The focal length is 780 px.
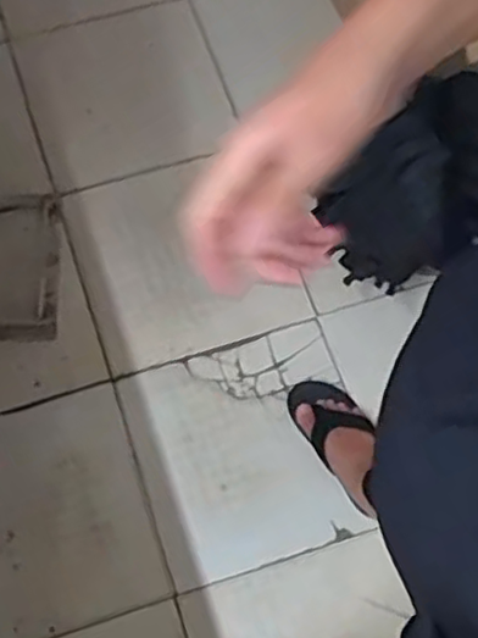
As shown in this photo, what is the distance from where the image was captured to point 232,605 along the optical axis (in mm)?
1292

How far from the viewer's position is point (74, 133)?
5.376 ft

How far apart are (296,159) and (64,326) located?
3.681 feet

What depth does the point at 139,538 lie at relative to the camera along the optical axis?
1315 mm

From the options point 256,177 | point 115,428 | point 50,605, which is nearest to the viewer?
point 256,177

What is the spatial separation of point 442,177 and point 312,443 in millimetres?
545

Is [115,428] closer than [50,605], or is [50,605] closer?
[50,605]

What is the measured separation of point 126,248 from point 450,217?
62.2 cm

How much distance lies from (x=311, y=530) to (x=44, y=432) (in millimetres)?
512

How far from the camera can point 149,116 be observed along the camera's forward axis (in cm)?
179.2

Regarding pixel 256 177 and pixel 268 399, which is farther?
pixel 268 399

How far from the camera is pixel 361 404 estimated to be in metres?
1.415

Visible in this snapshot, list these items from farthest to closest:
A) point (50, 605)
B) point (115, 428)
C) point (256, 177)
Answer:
point (115, 428) > point (50, 605) > point (256, 177)

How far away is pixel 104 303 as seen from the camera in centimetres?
148.7

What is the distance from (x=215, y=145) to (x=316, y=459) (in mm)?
691

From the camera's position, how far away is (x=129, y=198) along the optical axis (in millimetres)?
1575

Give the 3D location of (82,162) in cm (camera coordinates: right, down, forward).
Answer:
(-32.9, -32.2, 165.3)

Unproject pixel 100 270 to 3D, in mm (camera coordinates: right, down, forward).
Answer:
(-268, -91, 1513)

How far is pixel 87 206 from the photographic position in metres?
1.560

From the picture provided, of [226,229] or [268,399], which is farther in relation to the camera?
[268,399]

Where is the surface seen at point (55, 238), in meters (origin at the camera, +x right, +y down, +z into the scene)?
(-0.352, -0.151, 1.500)

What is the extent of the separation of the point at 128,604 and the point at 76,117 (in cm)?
98.5

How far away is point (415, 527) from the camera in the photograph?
0.448 meters
